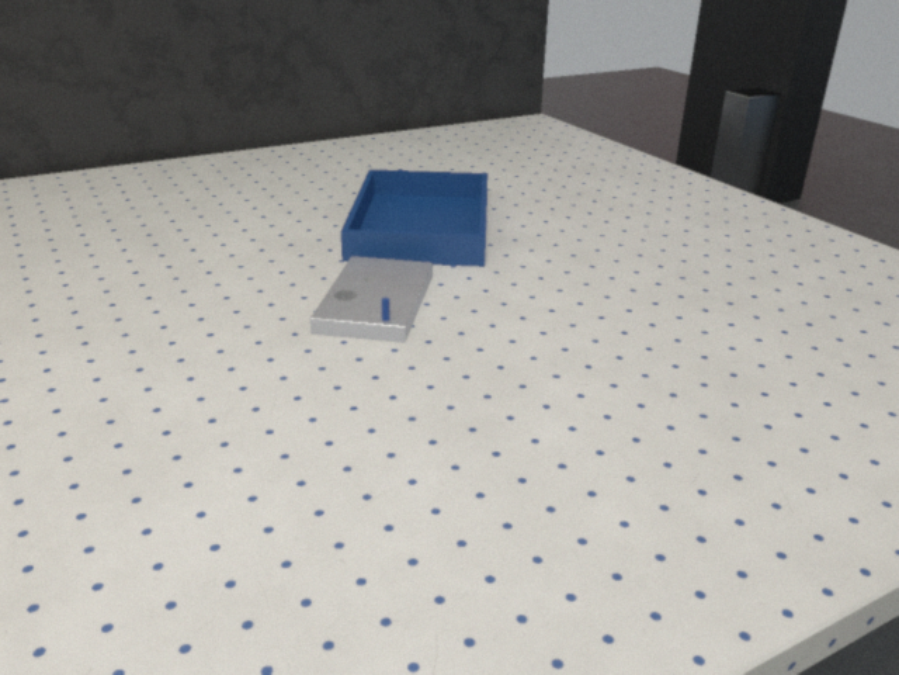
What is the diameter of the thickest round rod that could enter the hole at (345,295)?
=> 1.9 centimetres
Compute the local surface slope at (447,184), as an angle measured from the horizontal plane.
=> 90°
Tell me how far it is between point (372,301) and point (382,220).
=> 21.3 centimetres
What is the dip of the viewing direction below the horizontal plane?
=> 29°
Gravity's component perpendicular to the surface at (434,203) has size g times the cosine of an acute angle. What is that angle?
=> 1°
